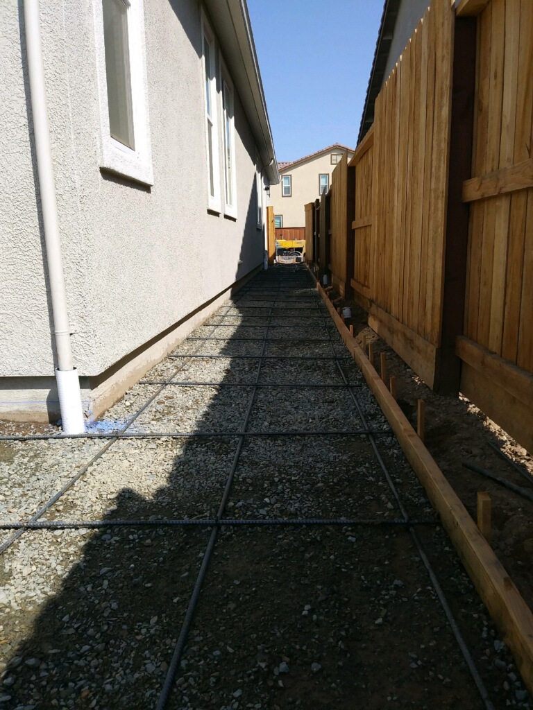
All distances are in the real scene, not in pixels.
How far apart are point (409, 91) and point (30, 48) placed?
9.32ft

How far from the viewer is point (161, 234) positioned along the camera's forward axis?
4859mm

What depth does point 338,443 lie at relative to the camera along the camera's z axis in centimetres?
314

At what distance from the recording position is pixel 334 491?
2564mm

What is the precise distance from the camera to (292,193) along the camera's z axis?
39625 millimetres

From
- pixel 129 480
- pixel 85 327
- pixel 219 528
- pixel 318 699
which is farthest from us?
pixel 85 327

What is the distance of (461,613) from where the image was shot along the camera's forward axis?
1713mm

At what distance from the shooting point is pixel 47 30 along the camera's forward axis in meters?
2.95

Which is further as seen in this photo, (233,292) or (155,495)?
(233,292)

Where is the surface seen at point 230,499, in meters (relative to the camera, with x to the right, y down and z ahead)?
(-0.17, 0.70, 2.51)

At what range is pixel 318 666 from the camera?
5.02 feet

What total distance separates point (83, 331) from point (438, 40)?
2.95 meters

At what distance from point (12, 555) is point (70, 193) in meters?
2.04

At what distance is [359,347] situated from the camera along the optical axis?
5.16 meters

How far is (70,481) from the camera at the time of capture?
272 centimetres

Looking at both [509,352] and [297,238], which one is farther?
[297,238]

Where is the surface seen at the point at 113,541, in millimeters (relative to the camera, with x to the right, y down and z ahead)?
(-644, 784, 2180)

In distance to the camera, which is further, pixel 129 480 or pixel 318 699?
pixel 129 480

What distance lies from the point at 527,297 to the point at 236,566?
178 centimetres

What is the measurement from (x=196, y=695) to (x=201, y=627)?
0.83ft

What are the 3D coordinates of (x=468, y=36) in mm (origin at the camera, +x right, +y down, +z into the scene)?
(1195, -1890, 3070)

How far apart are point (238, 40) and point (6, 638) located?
8.91 metres

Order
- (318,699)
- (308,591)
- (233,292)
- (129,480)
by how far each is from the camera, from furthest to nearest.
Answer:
1. (233,292)
2. (129,480)
3. (308,591)
4. (318,699)
